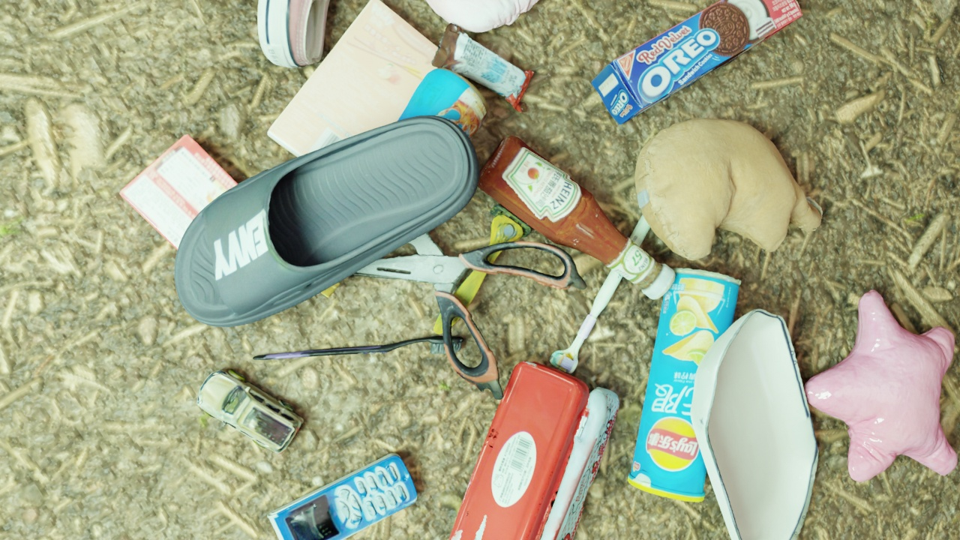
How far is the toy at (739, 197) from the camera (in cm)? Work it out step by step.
Edges: (640, 208), (820, 208)
True span across the line of sight ~ 17.8 cm
Span in pixels = 820 - 640 = 180 px
Focal length ~ 690 px
Depth = focal length * true span / span in pixels = 690 * 17.8 / 180 = 68.2 cm
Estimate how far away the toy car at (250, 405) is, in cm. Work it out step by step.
Edges: (203, 382), (294, 437)
True span across the line of sight ~ 9.1 cm
Span in pixels = sqrt((294 - 203)**2 + (437 - 382)**2) = 106 px
Depth = focal length * true span / span in pixels = 690 * 9.1 / 106 = 59.2 cm
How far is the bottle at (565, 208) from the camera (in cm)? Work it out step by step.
Edges: (490, 156), (669, 287)
True span across the line of sight ~ 20.7 cm
Span in pixels = sqrt((669 - 490)**2 + (287 - 156)**2) = 222 px
Depth = focal length * true span / span in pixels = 690 * 20.7 / 222 = 64.3 cm
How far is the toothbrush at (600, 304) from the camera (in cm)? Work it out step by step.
Edges: (641, 216), (560, 369)
True span across the line of sight ~ 16.9 cm
Span in pixels = sqrt((641 - 560)**2 + (369 - 216)**2) = 173 px
Depth = focal length * true span / span in pixels = 690 * 16.9 / 173 = 67.4 cm
